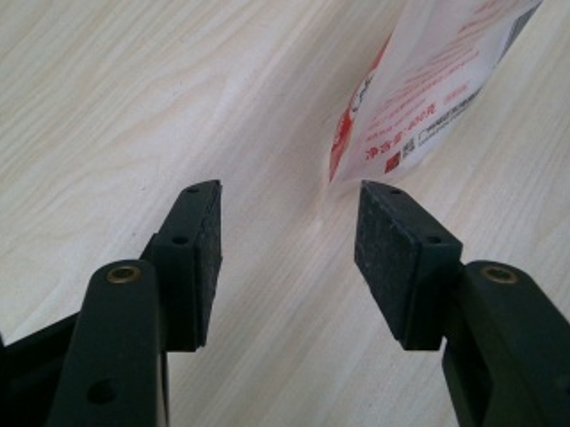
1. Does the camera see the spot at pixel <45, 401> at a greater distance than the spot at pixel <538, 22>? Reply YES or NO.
NO
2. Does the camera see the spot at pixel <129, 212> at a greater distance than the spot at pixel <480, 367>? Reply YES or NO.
YES
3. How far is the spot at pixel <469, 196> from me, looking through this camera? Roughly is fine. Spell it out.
Eighteen centimetres
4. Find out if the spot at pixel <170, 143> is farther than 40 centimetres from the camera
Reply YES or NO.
NO
